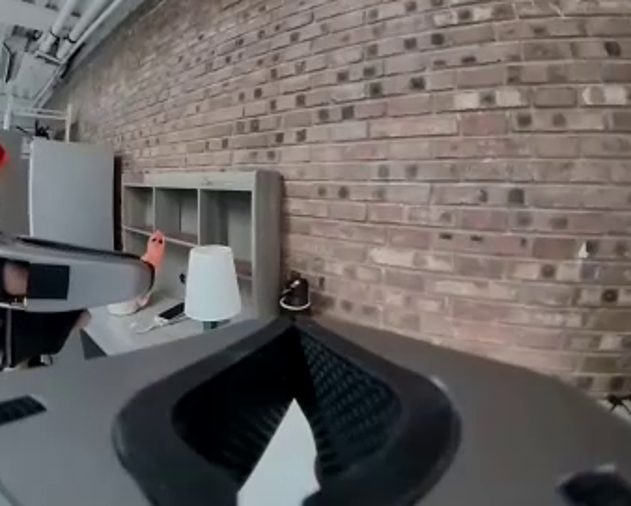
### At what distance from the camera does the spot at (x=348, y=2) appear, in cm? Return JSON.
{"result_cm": 65.3}

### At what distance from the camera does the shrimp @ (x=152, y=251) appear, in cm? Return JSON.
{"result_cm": 17.5}

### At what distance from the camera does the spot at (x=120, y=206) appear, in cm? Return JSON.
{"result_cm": 156.2}

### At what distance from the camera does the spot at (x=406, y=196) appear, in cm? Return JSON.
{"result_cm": 72.5}

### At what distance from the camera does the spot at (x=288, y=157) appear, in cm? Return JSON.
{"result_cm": 87.7}

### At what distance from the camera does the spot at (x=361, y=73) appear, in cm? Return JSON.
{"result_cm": 69.8}

